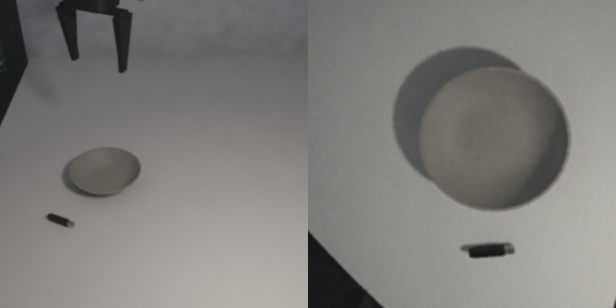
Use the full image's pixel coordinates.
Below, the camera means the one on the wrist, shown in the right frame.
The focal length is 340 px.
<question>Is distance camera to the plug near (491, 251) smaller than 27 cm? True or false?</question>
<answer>false</answer>
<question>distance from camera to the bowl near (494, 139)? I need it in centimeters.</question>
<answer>34.3 cm</answer>
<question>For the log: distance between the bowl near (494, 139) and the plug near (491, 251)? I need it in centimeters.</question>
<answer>13.0 cm</answer>
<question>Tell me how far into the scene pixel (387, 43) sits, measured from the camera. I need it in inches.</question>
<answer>12.7 in</answer>
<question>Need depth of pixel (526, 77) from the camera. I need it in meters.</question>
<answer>0.295 m</answer>
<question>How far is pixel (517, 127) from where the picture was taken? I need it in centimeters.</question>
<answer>33.7 cm</answer>
